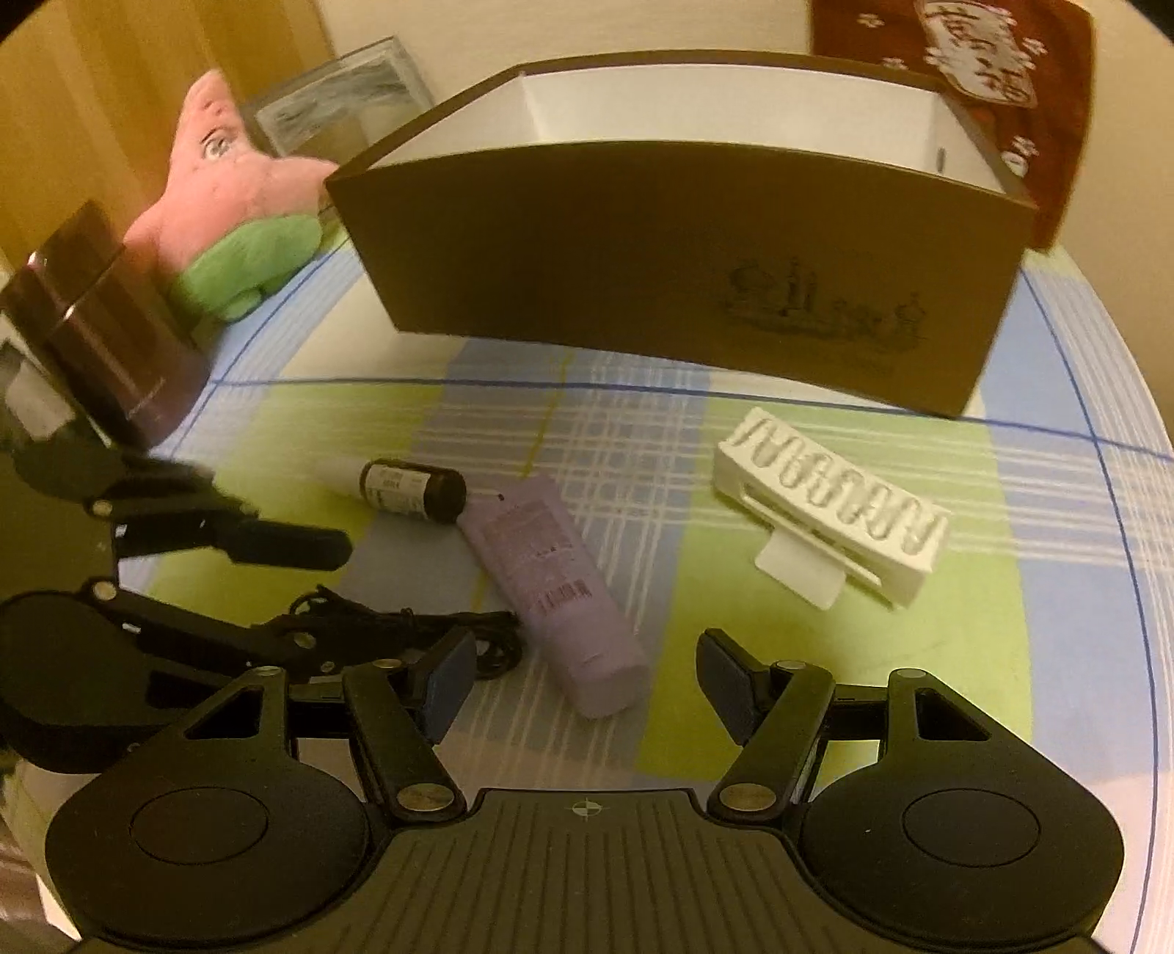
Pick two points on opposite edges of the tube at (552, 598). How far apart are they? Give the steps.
Real span ≈ 3.3 cm
Endpoints: (518, 618), (600, 573)
Span in the image = sqrt((600 - 518)^2 + (618 - 573)^2) = 94 px
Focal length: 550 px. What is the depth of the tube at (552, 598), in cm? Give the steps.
Distance = focal length * real span / span in the image = 550 * 3.3 / 94 = 19.3 cm
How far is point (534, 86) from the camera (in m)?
0.366
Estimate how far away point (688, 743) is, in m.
0.170
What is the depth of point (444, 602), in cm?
22.0
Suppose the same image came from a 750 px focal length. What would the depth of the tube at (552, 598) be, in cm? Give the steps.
Distance = focal length * real span / span in the image = 750 * 3.3 / 94 = 26.3 cm
